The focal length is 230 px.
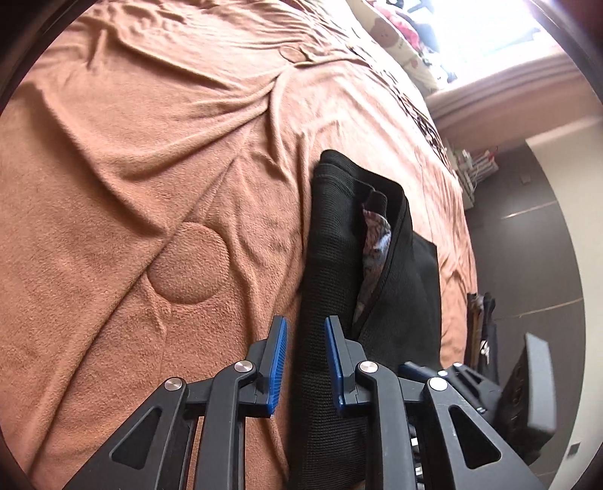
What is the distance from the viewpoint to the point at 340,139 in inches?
11.83

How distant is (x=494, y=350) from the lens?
1.796ft

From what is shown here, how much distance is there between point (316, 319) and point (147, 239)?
0.133 metres

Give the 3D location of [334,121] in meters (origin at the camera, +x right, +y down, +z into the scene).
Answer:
(0.049, -0.211, 0.306)

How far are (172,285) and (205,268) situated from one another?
0.027 meters

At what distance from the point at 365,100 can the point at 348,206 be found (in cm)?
35.2

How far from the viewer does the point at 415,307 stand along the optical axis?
24.1 centimetres

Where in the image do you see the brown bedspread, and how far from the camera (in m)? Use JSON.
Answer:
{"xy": [150, 169], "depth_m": 0.129}

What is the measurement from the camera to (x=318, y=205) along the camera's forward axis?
0.210 metres

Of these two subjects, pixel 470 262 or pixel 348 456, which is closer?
pixel 348 456

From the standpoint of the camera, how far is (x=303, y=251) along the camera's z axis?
0.679 feet

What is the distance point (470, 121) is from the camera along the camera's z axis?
3.608 feet

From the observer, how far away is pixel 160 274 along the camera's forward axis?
0.130m

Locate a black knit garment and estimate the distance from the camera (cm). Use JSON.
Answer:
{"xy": [328, 264], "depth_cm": 18.9}

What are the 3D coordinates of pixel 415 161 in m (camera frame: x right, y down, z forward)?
(0.276, -0.243, 0.484)

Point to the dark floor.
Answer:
(528, 245)

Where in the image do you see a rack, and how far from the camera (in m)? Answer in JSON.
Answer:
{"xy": [479, 166], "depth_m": 1.292}

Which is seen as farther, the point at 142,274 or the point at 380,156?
the point at 380,156

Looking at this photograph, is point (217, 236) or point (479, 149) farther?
point (479, 149)

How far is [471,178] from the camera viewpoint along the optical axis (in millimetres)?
1275

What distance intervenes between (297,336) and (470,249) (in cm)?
78.1
